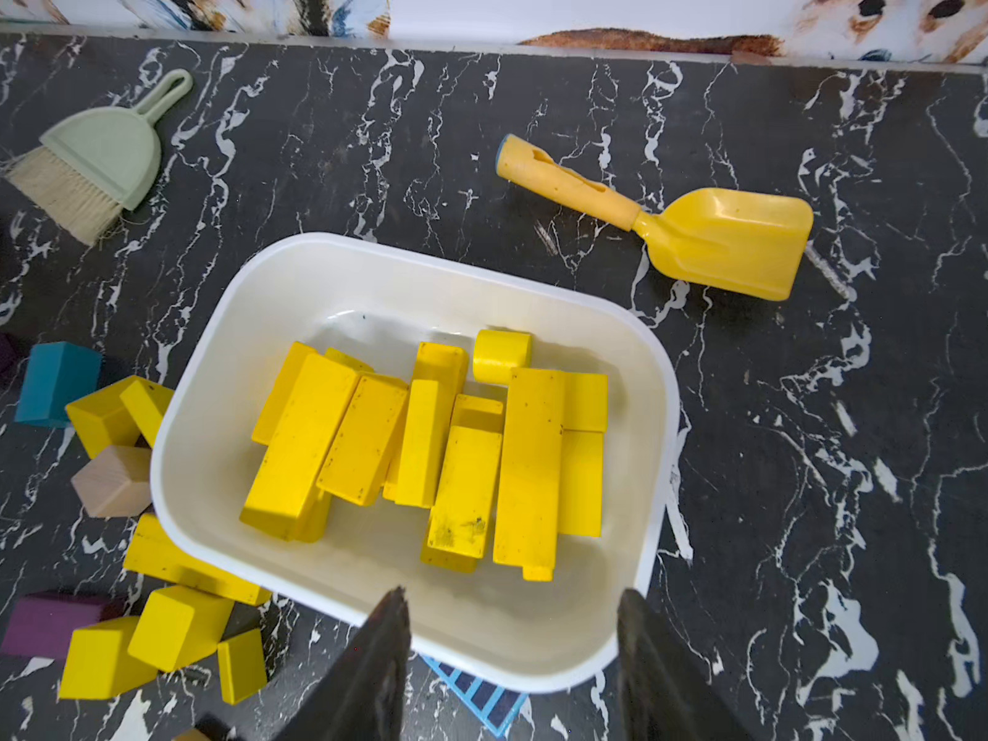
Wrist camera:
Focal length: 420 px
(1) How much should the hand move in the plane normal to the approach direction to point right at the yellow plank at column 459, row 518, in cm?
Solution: It's 3.0 cm to the left and 7.0 cm down.
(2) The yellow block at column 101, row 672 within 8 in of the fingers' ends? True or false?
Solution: false
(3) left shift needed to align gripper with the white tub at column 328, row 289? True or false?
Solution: true
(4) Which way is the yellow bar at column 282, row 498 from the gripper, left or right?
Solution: Left, no doubt.
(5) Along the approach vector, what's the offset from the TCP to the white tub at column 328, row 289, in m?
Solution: 0.189 m more.
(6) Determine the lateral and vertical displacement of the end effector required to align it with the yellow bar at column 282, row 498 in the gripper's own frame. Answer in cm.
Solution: In the gripper's frame, pointing the fingers straight at the yellow bar at column 282, row 498 calls for a shift of 12.1 cm to the left and 6.1 cm down.
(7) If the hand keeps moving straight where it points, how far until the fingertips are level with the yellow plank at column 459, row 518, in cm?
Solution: The yellow plank at column 459, row 518: 9.9 cm.
